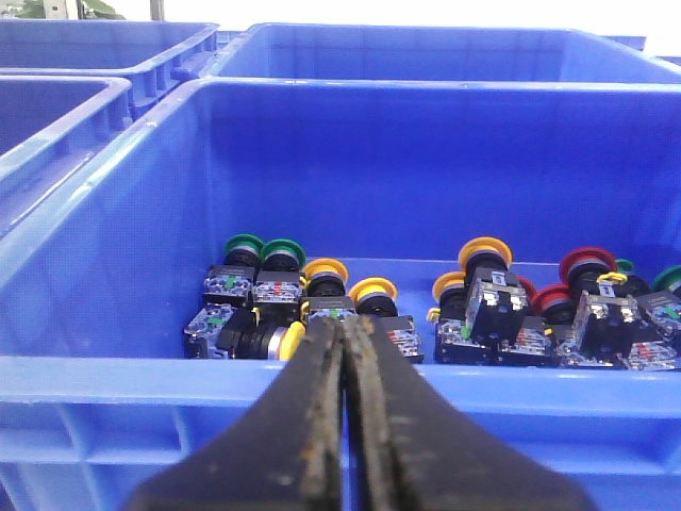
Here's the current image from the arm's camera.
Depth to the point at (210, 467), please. 0.061 metres.
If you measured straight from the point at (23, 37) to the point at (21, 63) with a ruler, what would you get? 0.032 metres.
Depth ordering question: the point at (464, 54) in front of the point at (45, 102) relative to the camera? No.
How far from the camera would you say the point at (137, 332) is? 0.276 metres.
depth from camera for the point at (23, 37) 0.665 metres.
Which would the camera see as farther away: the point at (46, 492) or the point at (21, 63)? The point at (21, 63).
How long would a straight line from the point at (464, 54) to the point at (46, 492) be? 0.640 metres.
